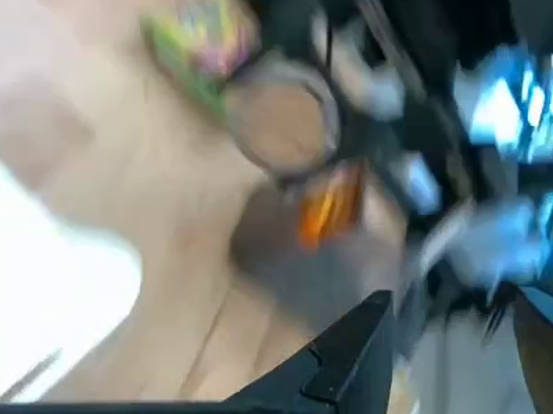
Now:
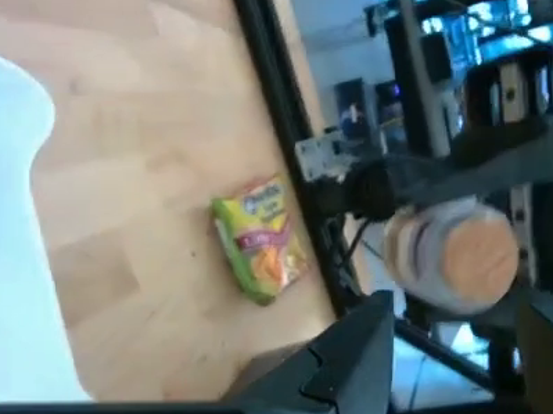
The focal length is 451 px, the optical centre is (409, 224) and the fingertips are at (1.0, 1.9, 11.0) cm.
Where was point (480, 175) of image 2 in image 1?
out of view
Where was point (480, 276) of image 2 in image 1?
out of view
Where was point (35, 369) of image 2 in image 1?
[18, 239]
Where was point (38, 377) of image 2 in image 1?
[27, 248]
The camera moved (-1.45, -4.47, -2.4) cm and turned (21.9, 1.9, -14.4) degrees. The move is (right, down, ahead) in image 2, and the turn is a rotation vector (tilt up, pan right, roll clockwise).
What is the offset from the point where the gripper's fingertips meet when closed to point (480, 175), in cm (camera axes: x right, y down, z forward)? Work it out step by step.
Match in image 1: out of view, so can't triangulate
Estimated depth ≈ 19.4 cm
Right of the camera = (x - centre x) * depth / focal length = (480 - 409) * 19.4 / 451 = 3.1 cm
Down from the camera = (y - centre y) * depth / focal length = (175 - 224) * 19.4 / 451 = -2.1 cm
From the fingertips = (right, down, depth) - fingertips = (3.1, -2.1, 19.4) - (1.0, 1.9, 11.0) = (2.1, -4.0, 8.4) cm
Is that point where the fingertips would close? no
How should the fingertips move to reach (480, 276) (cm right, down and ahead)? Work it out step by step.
Match in image 1: out of view, so can't triangulate
Estimated depth ≈ 15.9 cm
Right of the camera = (x - centre x) * depth / focal length = (480 - 409) * 15.9 / 451 = 2.5 cm
Down from the camera = (y - centre y) * depth / focal length = (276 - 224) * 15.9 / 451 = 1.8 cm
From the fingertips = (right, down, depth) - fingertips = (2.5, 1.8, 15.9) - (1.0, 1.9, 11.0) = (1.5, -0.1, 4.9) cm
Is that point where the fingertips would close? no
